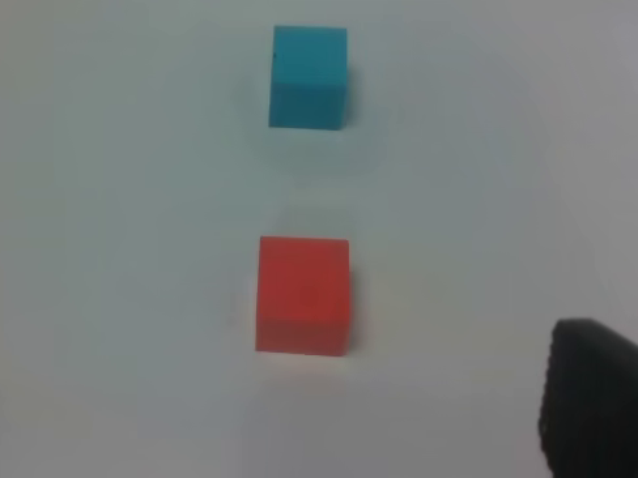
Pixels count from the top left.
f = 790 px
**Question:** Tell me the width of the red matte cube at pixel (303, 303) in the real world.
[1] 0.040 m
[2] 0.024 m
**Answer:** 1

**Question:** For a two-finger grasp, how wide is the cyan cube at pixel (309, 75)?
[1] 0.039 m
[2] 0.024 m
[3] 0.015 m
**Answer:** 1

**Question:** How far is the red matte cube at pixel (303, 303) away from the cyan cube at pixel (309, 75)?
[1] 0.241 m
[2] 0.069 m
[3] 0.129 m
**Answer:** 3

